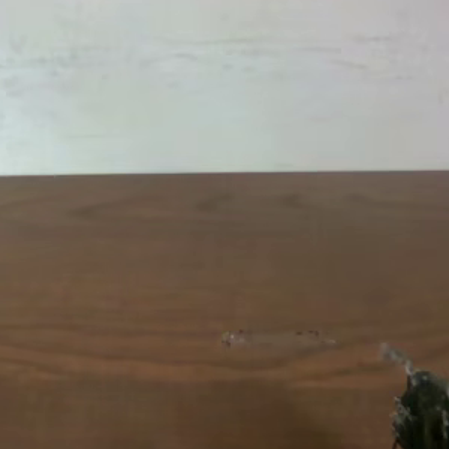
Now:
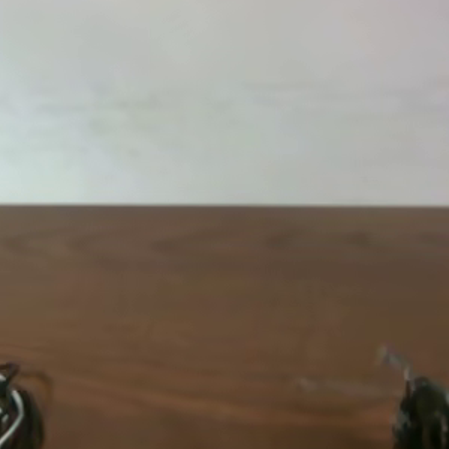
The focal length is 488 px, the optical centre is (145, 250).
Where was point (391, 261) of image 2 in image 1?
[319, 219]
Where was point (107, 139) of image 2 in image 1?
[23, 103]
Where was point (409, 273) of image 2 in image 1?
[337, 229]
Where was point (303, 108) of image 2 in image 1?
[228, 67]
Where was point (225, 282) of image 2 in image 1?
[150, 244]
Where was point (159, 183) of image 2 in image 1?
[82, 150]
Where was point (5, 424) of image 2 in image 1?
out of view
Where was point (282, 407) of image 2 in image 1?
[208, 363]
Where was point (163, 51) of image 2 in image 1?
[81, 3]
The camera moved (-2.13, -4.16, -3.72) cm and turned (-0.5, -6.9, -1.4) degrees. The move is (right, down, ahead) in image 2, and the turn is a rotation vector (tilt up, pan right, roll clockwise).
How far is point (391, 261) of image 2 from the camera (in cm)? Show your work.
In image 1: (319, 219)
Lens distortion: small
Corrected for the turn = (319, 219) rotated by (0.5, 6.9, 1.4) degrees = (390, 218)
Shift in y = 218 − 261 = -43 px
Pixels from centre = 218 − 250 = -32 px
Depth = (focal length × move down − pixels from centre × move ahead) ÷ shift = (488 × (-4.16) − (-32) × (-3.72)) ÷ (-43) = (-2030.08 − 119.04) ÷ (-43) = -2149.12 ÷ (-43) = 50.0 cm
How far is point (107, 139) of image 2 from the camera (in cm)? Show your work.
In image 1: (23, 103)
Lens distortion: small
Corrected for the turn = (23, 103) rotated by (0.5, 6.9, 1.4) degrees = (87, 99)
Shift in y = 99 − 139 = -40 px
Pixels from centre = 99 − 250 = -151 px
Depth = (focal length × move down − pixels from centre × move ahead) ÷ shift = (488 × (-4.16) − (-151) × (-3.72)) ÷ (-40) = (-2030.08 − 561.72) ÷ (-40) = -2591.8 ÷ (-40) = 64.8 cm
